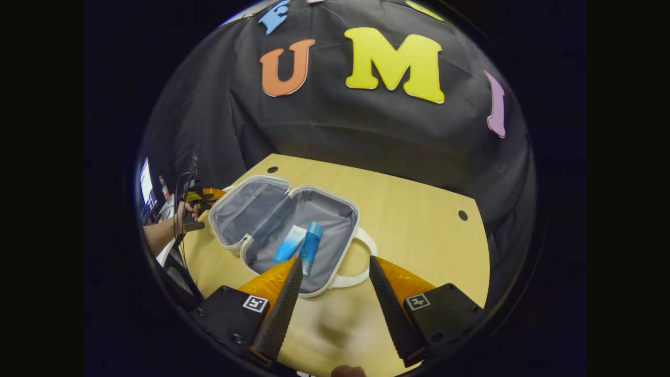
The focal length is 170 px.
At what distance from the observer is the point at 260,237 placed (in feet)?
1.257

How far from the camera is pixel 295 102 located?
0.626m

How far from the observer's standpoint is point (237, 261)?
0.400 meters

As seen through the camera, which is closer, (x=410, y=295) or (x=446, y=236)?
(x=410, y=295)

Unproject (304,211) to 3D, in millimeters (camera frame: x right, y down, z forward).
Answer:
(-80, 22, 479)

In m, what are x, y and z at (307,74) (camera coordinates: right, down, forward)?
(-0.107, -0.615, 0.521)

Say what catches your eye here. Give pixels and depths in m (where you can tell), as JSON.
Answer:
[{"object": "wooden table", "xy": [419, 230], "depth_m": 0.469}, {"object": "blue bottle", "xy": [311, 247]}, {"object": "blue-and-white tube", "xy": [289, 244]}, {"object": "screen", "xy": [145, 183]}, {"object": "white suitcase", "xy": [335, 219], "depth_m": 0.456}]

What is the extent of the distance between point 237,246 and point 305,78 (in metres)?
0.743

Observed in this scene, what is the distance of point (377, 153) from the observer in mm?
691

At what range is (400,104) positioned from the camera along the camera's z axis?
49.9 centimetres

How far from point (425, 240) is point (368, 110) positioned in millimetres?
558

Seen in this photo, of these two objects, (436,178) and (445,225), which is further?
(436,178)

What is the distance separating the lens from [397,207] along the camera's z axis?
0.548 metres

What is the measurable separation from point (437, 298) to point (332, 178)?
652 millimetres

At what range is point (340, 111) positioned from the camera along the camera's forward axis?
609mm

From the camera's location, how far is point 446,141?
1.726 ft

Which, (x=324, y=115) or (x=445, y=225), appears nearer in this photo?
(x=445, y=225)

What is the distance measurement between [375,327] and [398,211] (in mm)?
398
